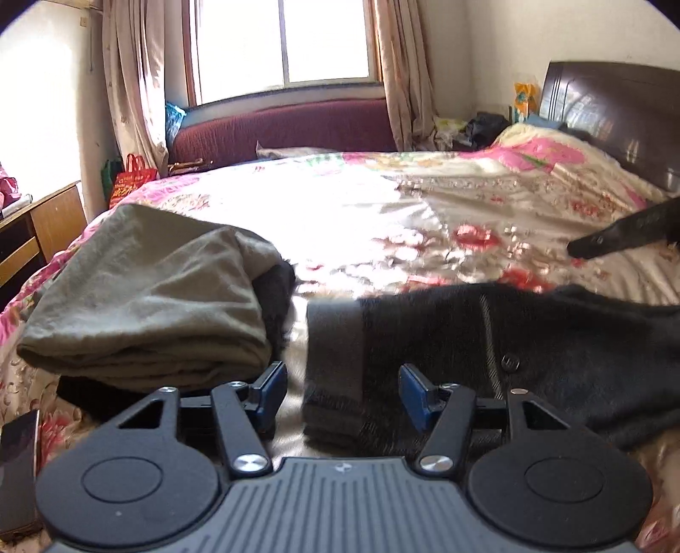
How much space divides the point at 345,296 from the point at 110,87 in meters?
2.513

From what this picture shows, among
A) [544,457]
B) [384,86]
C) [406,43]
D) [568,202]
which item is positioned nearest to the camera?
[544,457]

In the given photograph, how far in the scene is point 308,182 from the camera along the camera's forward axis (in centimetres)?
81.6

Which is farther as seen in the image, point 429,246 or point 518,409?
point 429,246

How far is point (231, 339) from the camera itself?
180 millimetres

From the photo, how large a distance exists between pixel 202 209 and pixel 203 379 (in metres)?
0.554

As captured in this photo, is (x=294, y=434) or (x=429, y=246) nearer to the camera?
(x=294, y=434)

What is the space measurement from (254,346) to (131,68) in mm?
2497

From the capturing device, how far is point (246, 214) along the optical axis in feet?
1.927

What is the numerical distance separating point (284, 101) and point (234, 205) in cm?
181.7

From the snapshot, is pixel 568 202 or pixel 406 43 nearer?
pixel 568 202

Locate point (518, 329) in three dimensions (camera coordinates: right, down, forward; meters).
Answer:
(0.153, 0.028, 0.245)

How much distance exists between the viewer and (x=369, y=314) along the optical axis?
23.9 cm

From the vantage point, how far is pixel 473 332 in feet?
0.808

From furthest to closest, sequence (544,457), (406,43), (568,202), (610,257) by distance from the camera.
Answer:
(406,43) > (568,202) > (610,257) > (544,457)

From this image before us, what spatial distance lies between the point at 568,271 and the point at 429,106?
2.087 metres

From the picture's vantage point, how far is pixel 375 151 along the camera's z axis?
2036mm

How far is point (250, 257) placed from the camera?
26.4 cm

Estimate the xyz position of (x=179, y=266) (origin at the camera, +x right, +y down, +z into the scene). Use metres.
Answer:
(-0.130, -0.025, 0.231)

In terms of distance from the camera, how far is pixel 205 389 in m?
0.182

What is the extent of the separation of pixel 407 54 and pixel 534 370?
2.335 metres

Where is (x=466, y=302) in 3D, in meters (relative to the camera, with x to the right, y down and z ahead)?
(0.107, 0.005, 0.258)

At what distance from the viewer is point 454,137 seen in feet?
6.006
